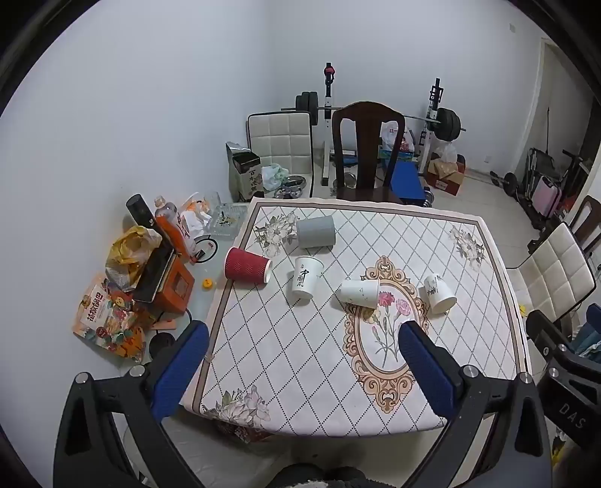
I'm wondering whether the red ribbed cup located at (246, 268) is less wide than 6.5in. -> Yes
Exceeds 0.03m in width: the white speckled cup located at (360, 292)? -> Yes
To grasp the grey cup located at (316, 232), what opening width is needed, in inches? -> It's about 4.1in across.
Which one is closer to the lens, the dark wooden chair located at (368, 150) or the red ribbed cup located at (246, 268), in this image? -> It's the red ribbed cup.
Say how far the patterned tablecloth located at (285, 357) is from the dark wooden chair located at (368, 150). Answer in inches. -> Roughly 46.1in.
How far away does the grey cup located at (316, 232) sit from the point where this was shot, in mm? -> 616mm from the camera.
